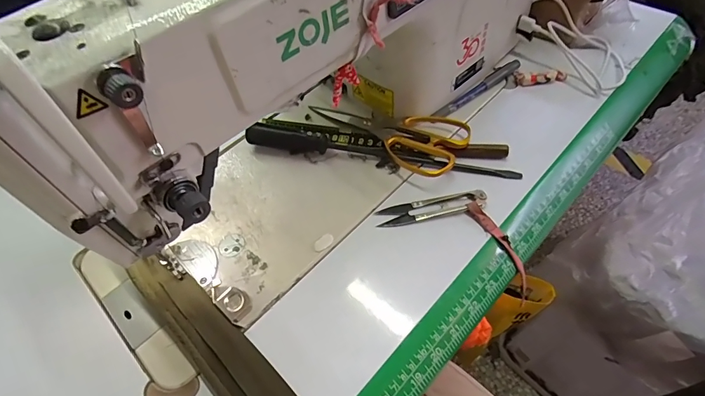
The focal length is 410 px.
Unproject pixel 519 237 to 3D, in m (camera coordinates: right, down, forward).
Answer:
(0.151, 0.036, 0.369)

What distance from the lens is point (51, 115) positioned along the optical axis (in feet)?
0.549

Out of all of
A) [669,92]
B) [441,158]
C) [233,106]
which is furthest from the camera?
[669,92]

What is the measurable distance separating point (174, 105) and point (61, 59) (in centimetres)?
5.7

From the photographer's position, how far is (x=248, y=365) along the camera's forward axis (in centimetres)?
30.4

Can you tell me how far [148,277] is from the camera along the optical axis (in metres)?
0.344

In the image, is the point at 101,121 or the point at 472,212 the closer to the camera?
the point at 101,121

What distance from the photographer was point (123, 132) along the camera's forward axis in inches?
8.61

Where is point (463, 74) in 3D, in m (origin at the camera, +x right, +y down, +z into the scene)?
(0.122, -0.136, 0.446)

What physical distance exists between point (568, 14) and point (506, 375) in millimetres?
813

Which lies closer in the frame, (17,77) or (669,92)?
(17,77)

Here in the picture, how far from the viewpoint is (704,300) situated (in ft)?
1.857

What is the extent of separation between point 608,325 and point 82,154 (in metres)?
0.718

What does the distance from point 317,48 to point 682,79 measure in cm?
90.0

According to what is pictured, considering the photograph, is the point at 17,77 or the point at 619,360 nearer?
the point at 17,77

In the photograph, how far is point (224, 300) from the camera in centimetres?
33.8

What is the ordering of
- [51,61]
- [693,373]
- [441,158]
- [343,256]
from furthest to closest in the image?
[693,373] → [441,158] → [343,256] → [51,61]

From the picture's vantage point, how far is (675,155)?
70.0 centimetres

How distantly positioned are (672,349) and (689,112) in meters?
1.231

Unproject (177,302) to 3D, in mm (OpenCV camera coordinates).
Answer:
(-145, 87, 336)

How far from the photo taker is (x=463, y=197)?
38.0 cm

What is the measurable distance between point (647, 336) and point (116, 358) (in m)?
0.677

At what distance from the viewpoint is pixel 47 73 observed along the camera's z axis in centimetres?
18.5
